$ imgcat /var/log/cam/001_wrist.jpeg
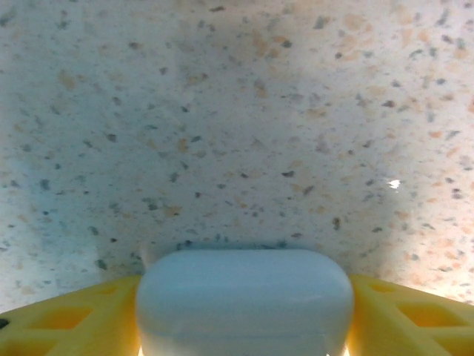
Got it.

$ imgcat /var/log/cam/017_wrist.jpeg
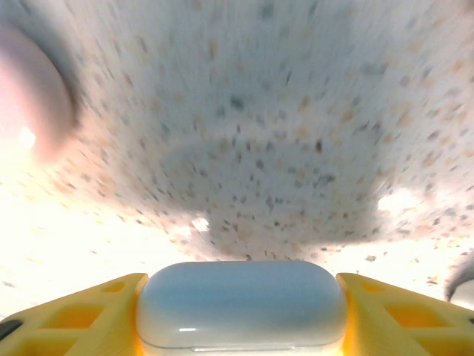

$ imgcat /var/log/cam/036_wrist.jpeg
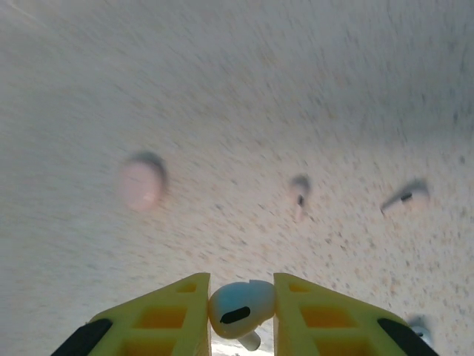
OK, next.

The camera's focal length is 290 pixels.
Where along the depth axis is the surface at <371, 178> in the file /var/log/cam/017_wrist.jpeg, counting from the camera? 9.4 cm
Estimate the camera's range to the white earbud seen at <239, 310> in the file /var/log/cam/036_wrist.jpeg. 8.1 cm
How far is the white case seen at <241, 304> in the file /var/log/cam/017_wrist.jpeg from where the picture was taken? 7.1 cm
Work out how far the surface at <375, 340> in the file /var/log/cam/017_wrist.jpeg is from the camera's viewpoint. 6.4 cm
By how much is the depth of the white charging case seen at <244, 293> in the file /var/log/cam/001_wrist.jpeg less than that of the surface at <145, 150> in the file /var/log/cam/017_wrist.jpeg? 3.2 cm
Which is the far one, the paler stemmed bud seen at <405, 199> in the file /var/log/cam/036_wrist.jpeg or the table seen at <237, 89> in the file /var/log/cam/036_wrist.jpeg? The table
